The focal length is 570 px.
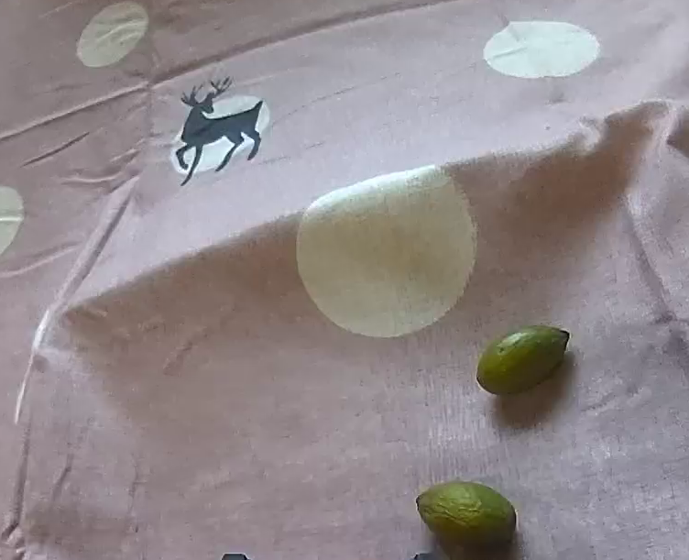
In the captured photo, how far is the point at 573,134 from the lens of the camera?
19.5cm

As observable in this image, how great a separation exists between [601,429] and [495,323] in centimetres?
5.3

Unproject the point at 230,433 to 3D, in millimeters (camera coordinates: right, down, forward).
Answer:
(-42, 55, 198)

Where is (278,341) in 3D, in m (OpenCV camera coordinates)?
(-0.025, 0.023, 0.210)

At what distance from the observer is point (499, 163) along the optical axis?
0.200 m

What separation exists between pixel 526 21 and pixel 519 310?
22.5 centimetres

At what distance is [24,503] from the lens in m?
0.186

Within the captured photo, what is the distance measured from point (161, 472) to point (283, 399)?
56 mm

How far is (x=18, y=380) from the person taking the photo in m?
0.282

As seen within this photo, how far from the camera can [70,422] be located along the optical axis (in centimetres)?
21.1

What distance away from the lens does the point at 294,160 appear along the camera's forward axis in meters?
0.293

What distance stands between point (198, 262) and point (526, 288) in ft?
0.423

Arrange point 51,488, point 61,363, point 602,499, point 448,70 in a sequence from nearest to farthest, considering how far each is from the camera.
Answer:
point 602,499, point 51,488, point 61,363, point 448,70

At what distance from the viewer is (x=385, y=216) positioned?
0.209m

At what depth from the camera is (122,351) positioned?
22.9cm

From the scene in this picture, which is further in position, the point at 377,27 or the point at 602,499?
the point at 377,27

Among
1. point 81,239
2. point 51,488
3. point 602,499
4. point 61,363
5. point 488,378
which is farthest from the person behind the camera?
point 81,239

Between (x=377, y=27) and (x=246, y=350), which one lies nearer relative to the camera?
(x=246, y=350)

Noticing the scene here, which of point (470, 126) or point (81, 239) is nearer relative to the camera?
point (470, 126)

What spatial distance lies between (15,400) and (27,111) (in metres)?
0.266

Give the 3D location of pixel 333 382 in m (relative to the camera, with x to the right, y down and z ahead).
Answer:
(-0.004, 0.036, 0.196)

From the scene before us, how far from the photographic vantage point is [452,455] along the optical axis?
167 millimetres

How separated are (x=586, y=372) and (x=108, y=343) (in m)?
0.192
